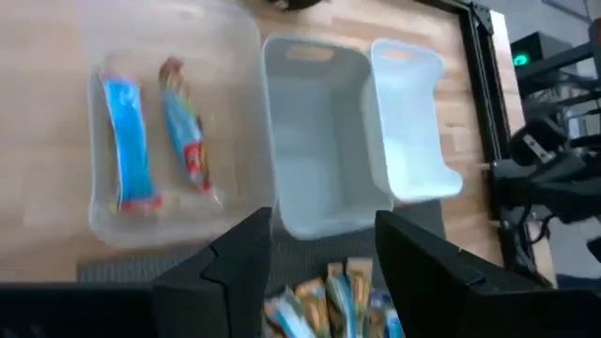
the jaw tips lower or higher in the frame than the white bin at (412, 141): lower
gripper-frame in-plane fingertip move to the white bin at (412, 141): 15.4 centimetres right; 5.8 centimetres down
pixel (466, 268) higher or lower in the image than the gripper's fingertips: lower
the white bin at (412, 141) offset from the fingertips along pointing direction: 35.0 centimetres
